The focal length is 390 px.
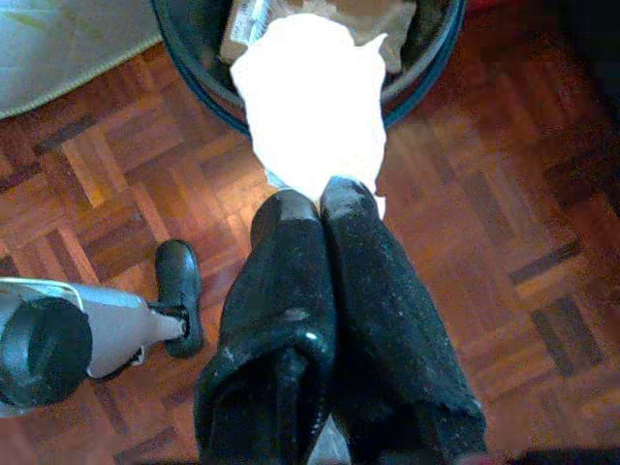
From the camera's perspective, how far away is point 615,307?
626 mm

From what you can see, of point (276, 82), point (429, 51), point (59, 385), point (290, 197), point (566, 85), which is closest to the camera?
point (290, 197)

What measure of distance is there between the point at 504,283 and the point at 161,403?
61.6 centimetres

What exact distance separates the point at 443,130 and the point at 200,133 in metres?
0.398

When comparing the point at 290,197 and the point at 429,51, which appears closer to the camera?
the point at 290,197

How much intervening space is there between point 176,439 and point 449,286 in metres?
0.533

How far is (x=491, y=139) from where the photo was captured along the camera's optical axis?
63.2 cm

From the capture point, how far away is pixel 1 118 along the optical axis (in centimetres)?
61.3

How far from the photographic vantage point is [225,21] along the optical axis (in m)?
0.485

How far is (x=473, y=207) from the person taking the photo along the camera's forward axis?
25.20 inches

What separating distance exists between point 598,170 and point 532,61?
7.83 inches

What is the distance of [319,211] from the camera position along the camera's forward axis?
0.085 metres

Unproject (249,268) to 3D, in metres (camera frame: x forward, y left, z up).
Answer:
(0.063, 0.010, -0.006)

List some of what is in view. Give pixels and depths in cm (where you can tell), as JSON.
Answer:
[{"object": "bin", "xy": [417, 78]}, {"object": "bright white crumpled paper", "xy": [308, 102], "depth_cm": 10.7}]

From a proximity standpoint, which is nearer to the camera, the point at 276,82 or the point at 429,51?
the point at 276,82

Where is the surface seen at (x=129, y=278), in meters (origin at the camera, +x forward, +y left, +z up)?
(0.672, 0.310, -0.085)

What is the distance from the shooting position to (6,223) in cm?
69.2

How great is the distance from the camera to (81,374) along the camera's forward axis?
0.311 meters
